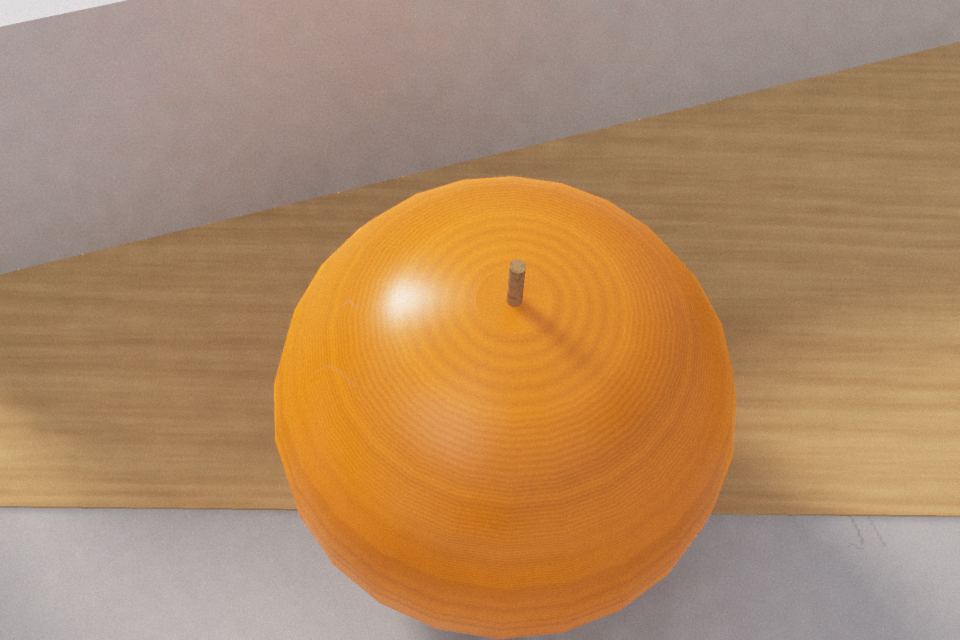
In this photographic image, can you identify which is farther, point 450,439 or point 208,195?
point 208,195

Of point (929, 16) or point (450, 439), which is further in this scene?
point (929, 16)

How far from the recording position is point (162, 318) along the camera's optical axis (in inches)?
10.71

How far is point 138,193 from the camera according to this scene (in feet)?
0.877

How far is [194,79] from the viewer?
0.242 meters

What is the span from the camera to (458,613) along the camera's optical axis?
0.195m

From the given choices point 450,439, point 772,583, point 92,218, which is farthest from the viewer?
point 92,218

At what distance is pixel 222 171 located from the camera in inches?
10.62

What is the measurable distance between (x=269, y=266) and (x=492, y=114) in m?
0.064

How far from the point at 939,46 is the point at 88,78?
0.219 metres

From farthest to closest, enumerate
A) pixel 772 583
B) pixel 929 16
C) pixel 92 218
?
pixel 929 16
pixel 92 218
pixel 772 583

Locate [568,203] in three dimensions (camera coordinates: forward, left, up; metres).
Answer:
(0.204, -0.015, 0.020)

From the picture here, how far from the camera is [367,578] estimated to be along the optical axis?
0.652 ft

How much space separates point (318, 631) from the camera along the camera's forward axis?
0.239 meters

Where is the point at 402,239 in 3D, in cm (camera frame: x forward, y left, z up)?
(19.8, 1.3, 1.3)

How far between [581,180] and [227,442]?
0.107 metres

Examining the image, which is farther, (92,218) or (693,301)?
(92,218)

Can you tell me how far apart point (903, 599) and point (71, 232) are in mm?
199

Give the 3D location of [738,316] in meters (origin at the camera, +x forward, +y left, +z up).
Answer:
(0.276, -0.060, 0.001)

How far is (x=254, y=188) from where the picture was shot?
0.279 metres

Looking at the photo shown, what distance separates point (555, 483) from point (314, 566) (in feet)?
0.274

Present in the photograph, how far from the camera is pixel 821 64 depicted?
30.8 cm
